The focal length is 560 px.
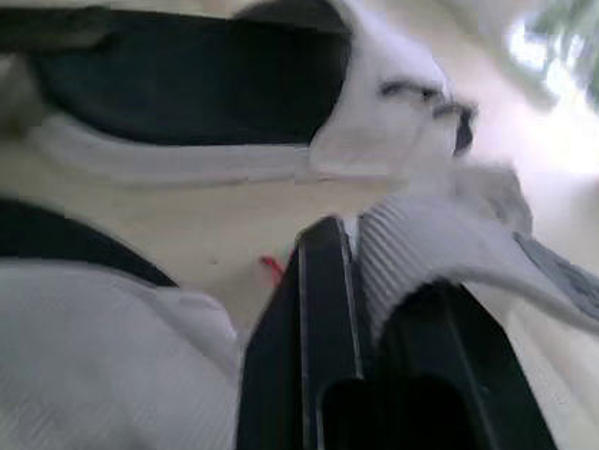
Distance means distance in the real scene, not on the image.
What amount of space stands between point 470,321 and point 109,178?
173 mm

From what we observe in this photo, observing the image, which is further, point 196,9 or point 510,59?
point 510,59

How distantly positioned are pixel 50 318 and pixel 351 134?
152mm

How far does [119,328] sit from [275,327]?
0.08m

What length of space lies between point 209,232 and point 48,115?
7.3cm

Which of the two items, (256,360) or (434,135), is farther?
(434,135)

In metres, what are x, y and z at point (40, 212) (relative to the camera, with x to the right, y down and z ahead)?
(-0.080, -0.004, 0.172)

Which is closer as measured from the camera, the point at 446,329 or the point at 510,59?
the point at 446,329

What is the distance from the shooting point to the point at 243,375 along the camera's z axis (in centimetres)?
6.7

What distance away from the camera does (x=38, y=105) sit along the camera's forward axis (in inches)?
7.95

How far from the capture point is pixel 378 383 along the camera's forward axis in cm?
6.5

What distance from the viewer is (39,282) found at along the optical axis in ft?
0.45

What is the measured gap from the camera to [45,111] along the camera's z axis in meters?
0.20

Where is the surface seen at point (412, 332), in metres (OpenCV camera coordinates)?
(0.013, 0.013, 0.067)

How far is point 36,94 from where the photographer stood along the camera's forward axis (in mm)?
203

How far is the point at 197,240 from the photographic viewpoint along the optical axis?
0.22 m

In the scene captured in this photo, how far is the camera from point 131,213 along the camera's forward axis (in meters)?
0.21
